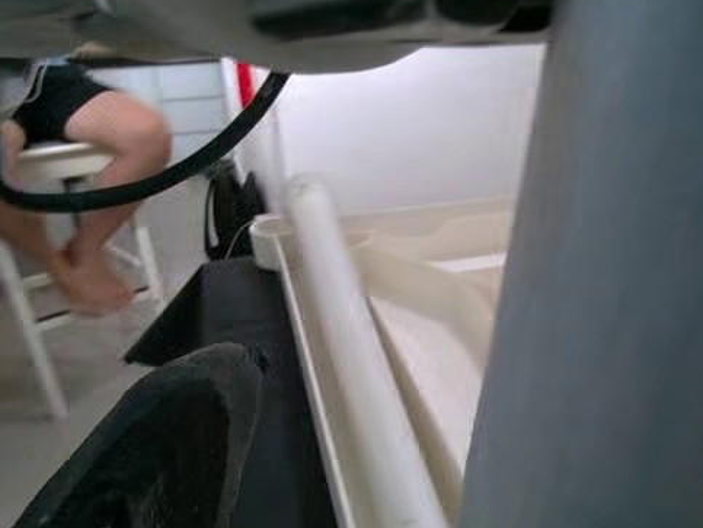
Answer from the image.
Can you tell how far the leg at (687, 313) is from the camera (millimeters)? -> Looks like 67 mm.
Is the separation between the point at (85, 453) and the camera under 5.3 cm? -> No.
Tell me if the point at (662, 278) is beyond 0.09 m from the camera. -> No.
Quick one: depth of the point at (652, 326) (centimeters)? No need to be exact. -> Close to 7 cm.
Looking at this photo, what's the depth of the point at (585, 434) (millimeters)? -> Roughly 86 mm from the viewpoint.
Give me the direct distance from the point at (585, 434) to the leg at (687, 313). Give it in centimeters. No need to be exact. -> My estimate is 3 cm.
